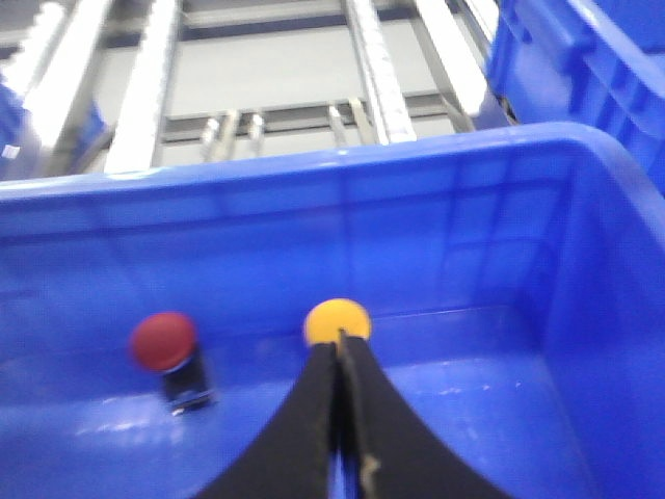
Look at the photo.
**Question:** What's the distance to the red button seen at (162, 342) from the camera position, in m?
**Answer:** 0.307m

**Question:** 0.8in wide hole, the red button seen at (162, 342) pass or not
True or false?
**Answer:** false

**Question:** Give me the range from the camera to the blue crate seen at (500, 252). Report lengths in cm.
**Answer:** 34.5cm

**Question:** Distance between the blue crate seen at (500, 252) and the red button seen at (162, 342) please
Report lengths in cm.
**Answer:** 22.4cm

